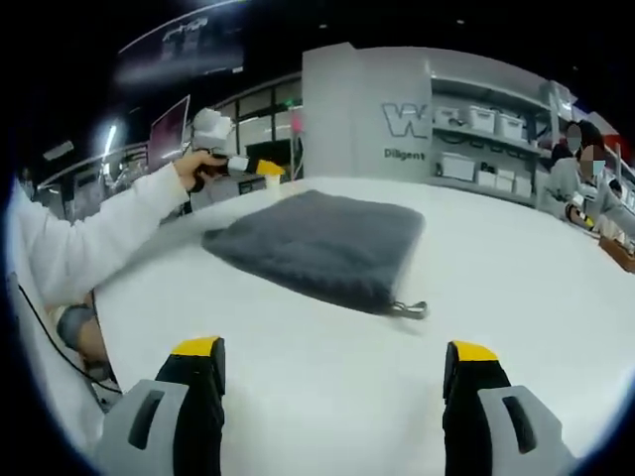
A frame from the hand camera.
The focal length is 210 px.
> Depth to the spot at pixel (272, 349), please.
The spot at pixel (272, 349) sits about 14.7 centimeters away.
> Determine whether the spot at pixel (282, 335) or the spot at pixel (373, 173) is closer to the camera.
The spot at pixel (282, 335) is nearer the lens.
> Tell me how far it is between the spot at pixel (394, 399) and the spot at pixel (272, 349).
I'd say 9.9 centimeters.
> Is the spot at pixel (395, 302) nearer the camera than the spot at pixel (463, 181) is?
yes
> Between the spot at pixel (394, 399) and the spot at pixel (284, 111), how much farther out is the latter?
That's about 307.9 centimeters.
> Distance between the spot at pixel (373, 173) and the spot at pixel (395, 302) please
Around 269.2 centimeters, point to point.
